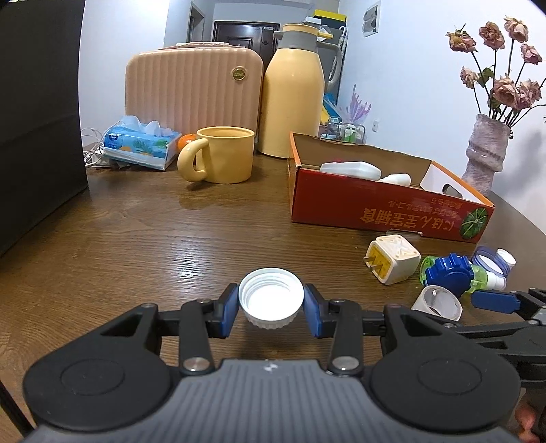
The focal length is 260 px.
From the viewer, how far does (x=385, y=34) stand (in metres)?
1.436

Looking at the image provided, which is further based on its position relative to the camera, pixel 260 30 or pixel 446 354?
pixel 260 30

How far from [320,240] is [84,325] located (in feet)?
0.824

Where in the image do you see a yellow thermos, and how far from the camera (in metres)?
(293, 91), 0.472 metres

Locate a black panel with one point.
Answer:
(37, 112)

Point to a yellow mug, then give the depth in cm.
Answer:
(218,155), 36.5 cm

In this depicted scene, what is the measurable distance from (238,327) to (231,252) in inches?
3.56

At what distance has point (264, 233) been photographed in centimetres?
28.7

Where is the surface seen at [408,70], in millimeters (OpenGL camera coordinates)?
(876, 1009, -1238)

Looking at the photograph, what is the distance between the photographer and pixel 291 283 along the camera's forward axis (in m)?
0.154

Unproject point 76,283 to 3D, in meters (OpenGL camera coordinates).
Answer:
(-0.181, -0.052, -0.181)

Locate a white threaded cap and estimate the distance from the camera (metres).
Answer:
(271, 301), 0.148 metres

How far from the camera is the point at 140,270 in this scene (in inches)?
8.36

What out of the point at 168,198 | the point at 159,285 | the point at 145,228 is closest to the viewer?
the point at 159,285

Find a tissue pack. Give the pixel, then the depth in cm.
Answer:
(140, 145), 38.8 cm

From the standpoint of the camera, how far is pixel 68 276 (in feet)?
0.606

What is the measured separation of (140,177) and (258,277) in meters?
0.342

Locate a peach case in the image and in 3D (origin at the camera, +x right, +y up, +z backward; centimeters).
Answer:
[191,85], at (-16.4, 28.9, -44.3)

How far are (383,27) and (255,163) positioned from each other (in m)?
1.992

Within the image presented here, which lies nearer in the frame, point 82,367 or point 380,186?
point 82,367

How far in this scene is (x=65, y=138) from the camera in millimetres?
266

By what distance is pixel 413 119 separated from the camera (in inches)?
50.21

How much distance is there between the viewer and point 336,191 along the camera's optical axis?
0.932ft
